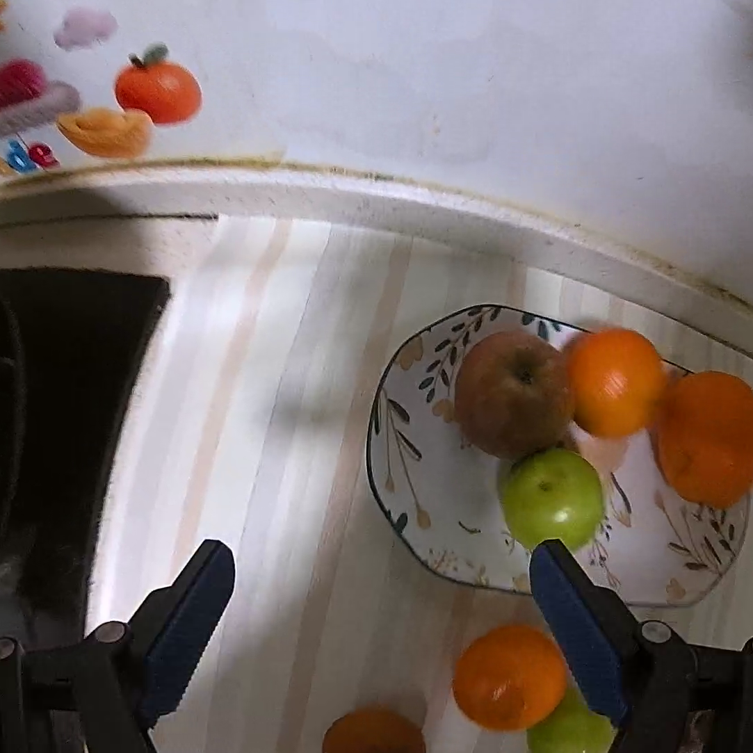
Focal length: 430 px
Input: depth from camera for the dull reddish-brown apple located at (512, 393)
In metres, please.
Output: 0.188 meters
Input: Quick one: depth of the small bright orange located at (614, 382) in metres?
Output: 0.200 meters
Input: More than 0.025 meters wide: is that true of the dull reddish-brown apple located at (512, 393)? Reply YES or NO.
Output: YES
